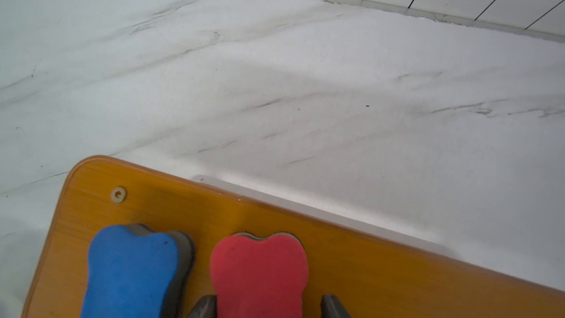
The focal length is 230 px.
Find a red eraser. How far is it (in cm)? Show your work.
Position in the image: (260, 273)
Edges: (217, 307), (302, 307)
Size in the image = 302 - 217 = 85 px
Actual size ≈ 3.0 cm
Distance from the camera = focal length * actual size / size in the image = 230 * 3.0 / 85 = 8.1 cm
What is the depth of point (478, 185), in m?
0.25
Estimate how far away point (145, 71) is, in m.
0.29
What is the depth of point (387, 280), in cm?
10.5
